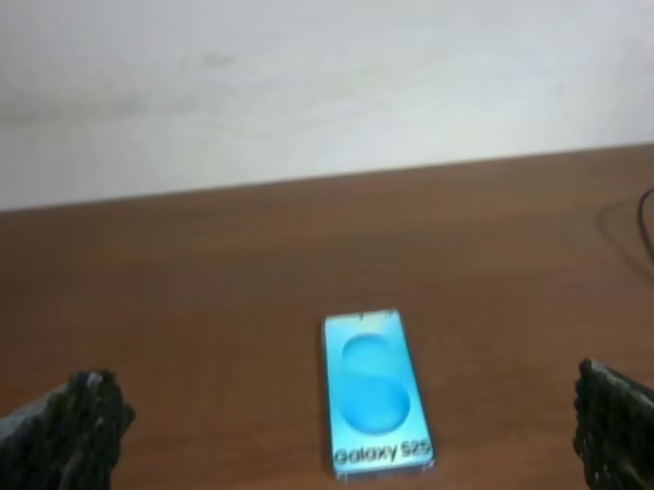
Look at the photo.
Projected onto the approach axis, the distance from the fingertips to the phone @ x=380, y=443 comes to 15.5cm.
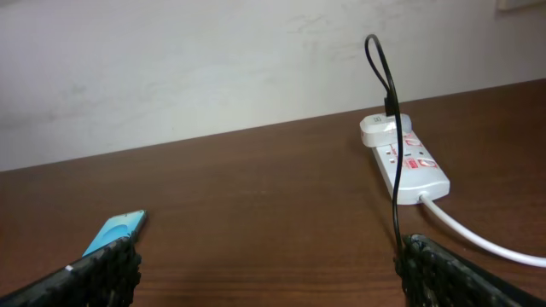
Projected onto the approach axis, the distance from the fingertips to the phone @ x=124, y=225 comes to 25.8cm.
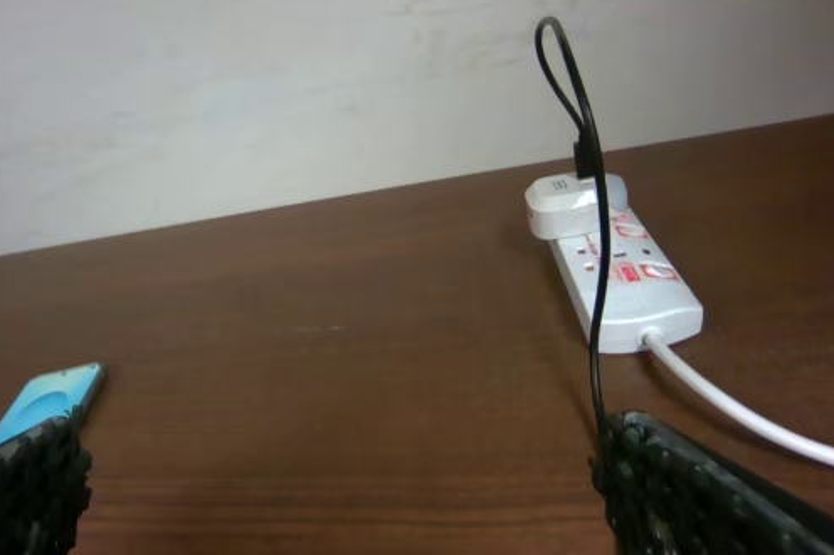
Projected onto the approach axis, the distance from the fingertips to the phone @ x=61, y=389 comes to 26.3cm.
